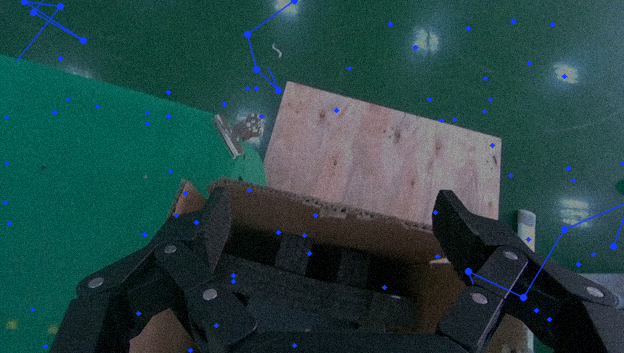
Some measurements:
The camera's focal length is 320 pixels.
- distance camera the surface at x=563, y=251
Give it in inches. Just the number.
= 20.1
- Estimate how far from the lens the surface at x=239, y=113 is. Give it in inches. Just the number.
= 20.6
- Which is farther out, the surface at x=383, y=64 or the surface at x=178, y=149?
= surface at x=383, y=64
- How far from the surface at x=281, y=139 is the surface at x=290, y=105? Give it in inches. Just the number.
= 2.5
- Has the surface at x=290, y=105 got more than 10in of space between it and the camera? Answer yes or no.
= yes
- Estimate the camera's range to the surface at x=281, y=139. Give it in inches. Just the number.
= 20.2
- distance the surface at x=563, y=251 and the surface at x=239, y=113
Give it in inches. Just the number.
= 22.4
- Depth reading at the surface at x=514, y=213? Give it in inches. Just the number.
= 20.4
